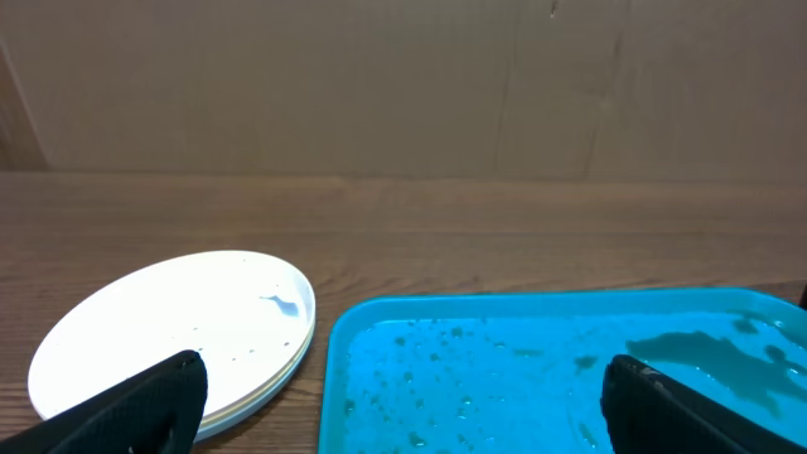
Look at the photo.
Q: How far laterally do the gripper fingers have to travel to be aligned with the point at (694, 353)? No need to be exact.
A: 231 mm right.
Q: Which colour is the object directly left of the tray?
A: White
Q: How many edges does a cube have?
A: Twelve edges
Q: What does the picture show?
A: A wet blue tray and a white oval dish or stack of dishes sit on a brown wooden surface, with two black gripper fingers in the foreground.
